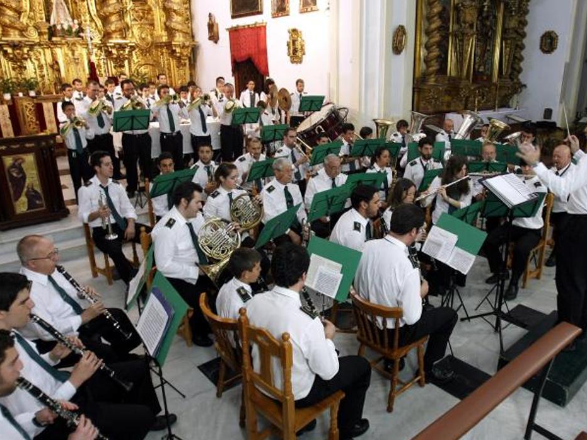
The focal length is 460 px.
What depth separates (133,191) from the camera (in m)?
8.92

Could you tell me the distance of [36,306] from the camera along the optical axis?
3.38 m

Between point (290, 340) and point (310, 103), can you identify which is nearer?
point (290, 340)

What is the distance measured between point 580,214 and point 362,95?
274 inches

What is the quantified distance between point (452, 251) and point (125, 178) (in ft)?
25.9

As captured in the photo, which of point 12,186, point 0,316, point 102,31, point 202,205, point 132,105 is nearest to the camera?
point 0,316

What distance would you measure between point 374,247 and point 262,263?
1623 millimetres

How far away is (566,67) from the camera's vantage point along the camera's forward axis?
13.2m

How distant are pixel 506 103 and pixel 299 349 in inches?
549

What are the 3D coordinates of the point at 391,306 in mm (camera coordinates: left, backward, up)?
(-742, -3422, -653)

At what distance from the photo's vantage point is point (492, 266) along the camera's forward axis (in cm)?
566

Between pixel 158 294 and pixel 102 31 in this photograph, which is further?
pixel 102 31

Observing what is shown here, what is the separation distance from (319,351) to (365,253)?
112 centimetres

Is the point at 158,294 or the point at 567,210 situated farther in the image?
the point at 567,210

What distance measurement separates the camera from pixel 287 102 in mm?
11308

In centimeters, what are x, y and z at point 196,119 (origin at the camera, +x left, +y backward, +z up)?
(192, -924, 200)

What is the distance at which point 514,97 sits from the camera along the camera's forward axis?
14.2 meters

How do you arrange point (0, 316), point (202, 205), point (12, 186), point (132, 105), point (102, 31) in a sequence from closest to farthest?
point (0, 316) → point (202, 205) → point (12, 186) → point (132, 105) → point (102, 31)

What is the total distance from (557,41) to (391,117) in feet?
21.5

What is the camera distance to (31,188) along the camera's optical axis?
272 inches

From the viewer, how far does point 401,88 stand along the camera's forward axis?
10.7 meters

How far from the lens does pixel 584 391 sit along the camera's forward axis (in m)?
3.83

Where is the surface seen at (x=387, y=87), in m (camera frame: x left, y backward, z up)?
(-2.12, -10.22, 2.97)
